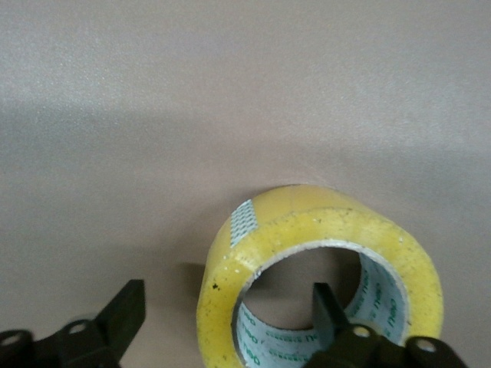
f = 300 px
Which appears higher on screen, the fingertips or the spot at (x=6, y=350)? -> The fingertips.
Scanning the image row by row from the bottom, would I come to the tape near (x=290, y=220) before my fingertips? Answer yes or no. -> No.
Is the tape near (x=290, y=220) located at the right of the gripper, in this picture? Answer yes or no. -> Yes.
